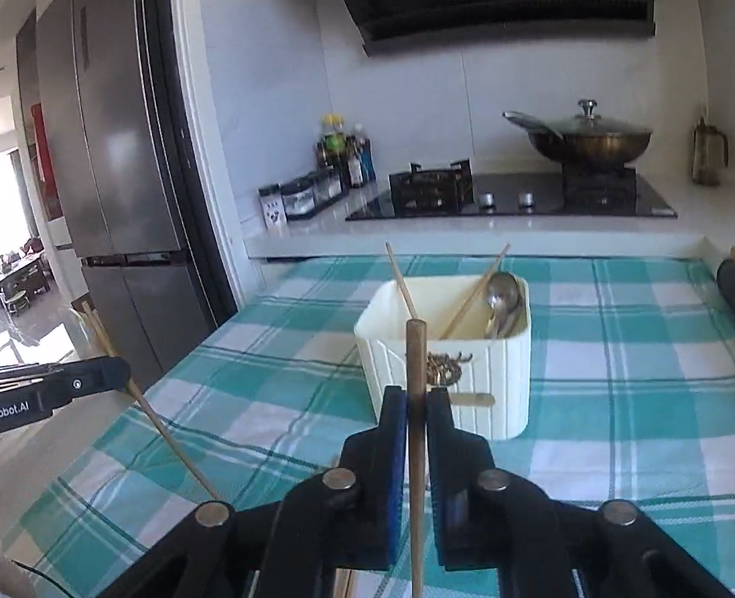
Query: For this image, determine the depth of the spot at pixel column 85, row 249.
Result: Approximately 135.0 cm.
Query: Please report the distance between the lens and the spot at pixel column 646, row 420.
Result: 34.2 cm from the camera.
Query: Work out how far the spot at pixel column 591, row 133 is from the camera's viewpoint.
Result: Roughly 72.1 cm.
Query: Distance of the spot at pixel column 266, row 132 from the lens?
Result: About 105.5 cm.
